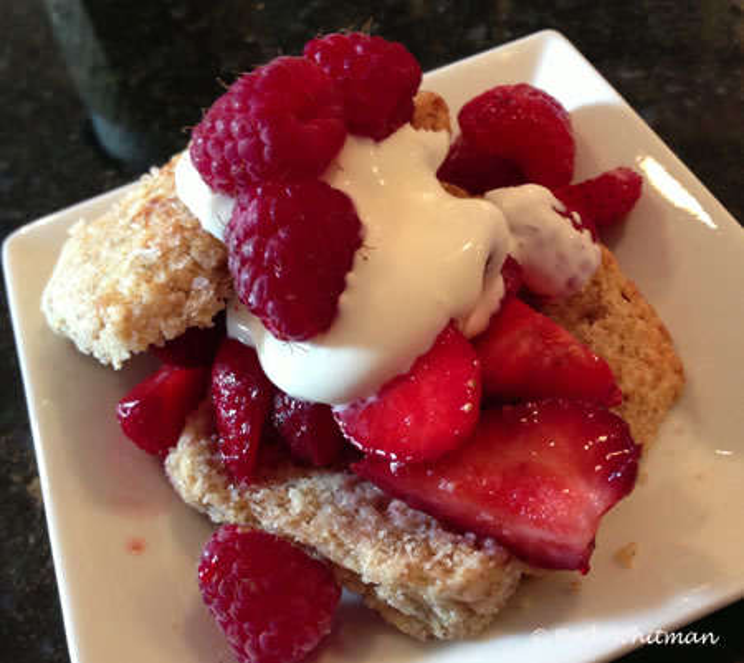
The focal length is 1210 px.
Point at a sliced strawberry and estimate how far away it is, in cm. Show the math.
Pixel: (524, 478)
Edge pixels: (359, 475), (637, 468)
Apparent size = √((637 - 359)² + (475 - 468)²) = 278 px
Real size ≈ 3.8 cm
Distance = focal length · real size / apparent size = 1210 · 3.8 / 278 = 16.5 cm
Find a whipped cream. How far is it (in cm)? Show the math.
Pixel: (407, 263)
Edge pixels: (228, 316), (562, 217)
Apparent size = √((562 - 228)² + (316 - 217)²) = 348 px
Real size ≈ 5.0 cm
Distance = focal length · real size / apparent size = 1210 · 5.0 / 348 = 17.4 cm
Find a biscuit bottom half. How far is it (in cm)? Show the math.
Pixel: (399, 533)
Edge pixels: (215, 518), (677, 364)
Apparent size = √((677 - 215)² + (518 - 364)²) = 487 px
Real size ≈ 7.2 cm
Distance = focal length · real size / apparent size = 1210 · 7.2 / 487 = 17.9 cm
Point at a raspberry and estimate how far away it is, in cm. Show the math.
Pixel: (291, 253)
Edge pixels: (290, 339), (295, 182)
Apparent size = √((295 - 290)² + (339 - 182)²) = 157 px
Real size ≈ 2.1 cm
Distance = focal length · real size / apparent size = 1210 · 2.1 / 157 = 16.2 cm
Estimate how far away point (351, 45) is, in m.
0.186
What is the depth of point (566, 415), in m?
0.169
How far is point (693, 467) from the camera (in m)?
0.179
